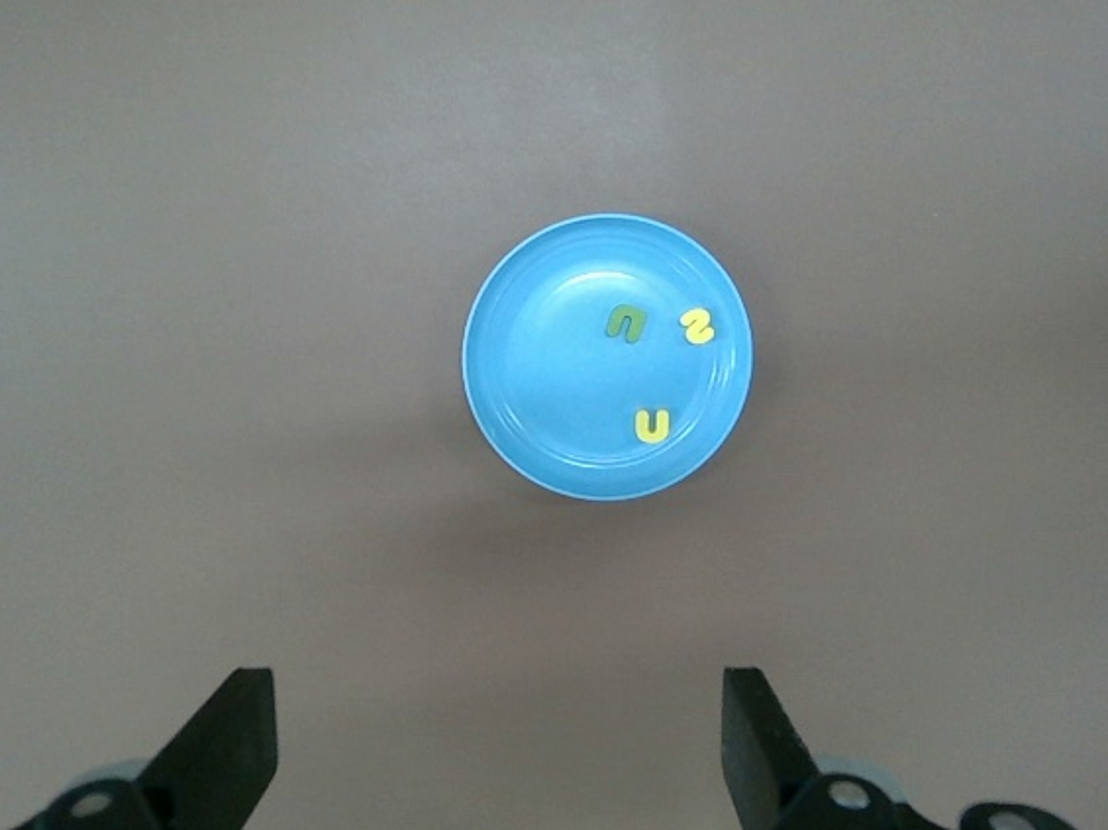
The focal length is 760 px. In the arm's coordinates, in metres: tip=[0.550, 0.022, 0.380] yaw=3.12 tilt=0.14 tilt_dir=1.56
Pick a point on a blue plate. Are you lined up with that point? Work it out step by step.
Blue plate: pixel (606, 334)
Spot straight below the gripper: (533, 365)
Gap right in the image: about 0.053 m
Gap up in the image: about 0.020 m
Image right, in the arm's axes = (cos(yaw), sin(yaw)) = (cos(3.12), sin(3.12)) = (-1.000, 0.022)
Image up, in the arm's axes = (-sin(yaw), cos(yaw)) = (-0.022, -1.000)
Move = gap right * image right + gap up * image up = 0.053 * (-1.000, 0.022) + 0.020 * (-0.022, -1.000) = (-0.053, -0.019) m
Target = tip + move = (0.550, 0.022) + (-0.053, -0.019) = (0.497, 0.003) m
Length of the move = sqrt((-0.053)^2 + (-0.019)^2) = 0.056 m
Lined up (within 0.02 m)? 0.056 >= 0.02, so no
